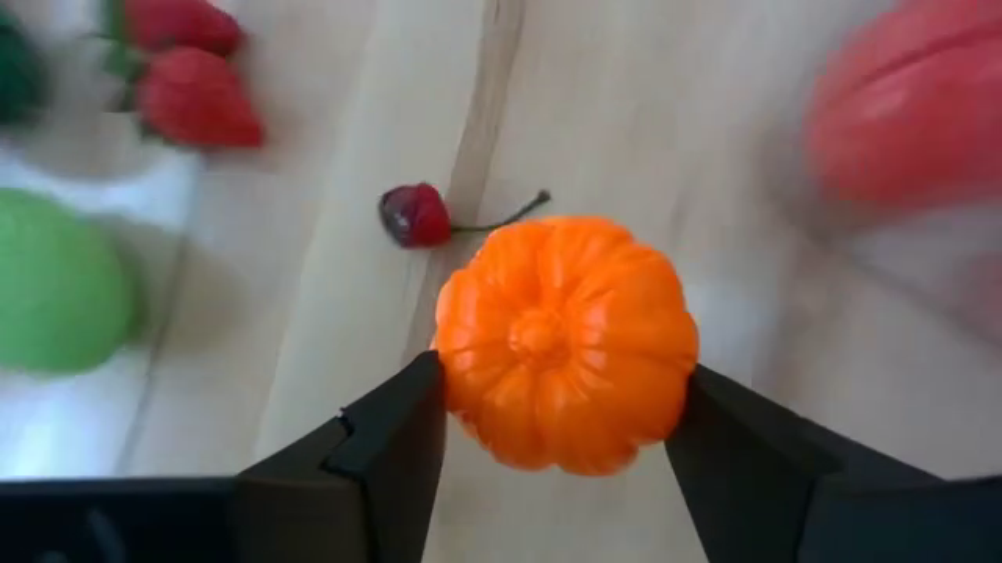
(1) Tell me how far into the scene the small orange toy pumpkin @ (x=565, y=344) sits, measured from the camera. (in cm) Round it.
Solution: 10 cm.
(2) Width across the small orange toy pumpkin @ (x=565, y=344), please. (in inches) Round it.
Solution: 2 in.
